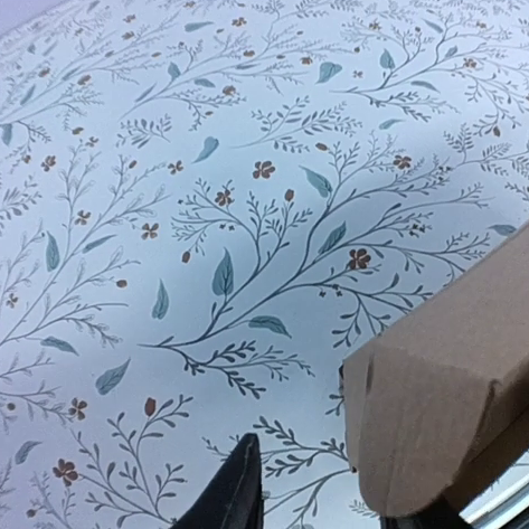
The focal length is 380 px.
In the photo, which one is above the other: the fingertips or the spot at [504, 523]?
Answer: the fingertips
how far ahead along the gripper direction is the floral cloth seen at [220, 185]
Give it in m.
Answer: 0.202 m
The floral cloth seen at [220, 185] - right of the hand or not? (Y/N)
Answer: N
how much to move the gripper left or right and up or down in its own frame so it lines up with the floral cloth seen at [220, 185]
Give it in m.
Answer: 0.074 m left, then 0.021 m up
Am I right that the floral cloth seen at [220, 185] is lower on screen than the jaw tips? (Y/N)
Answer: N
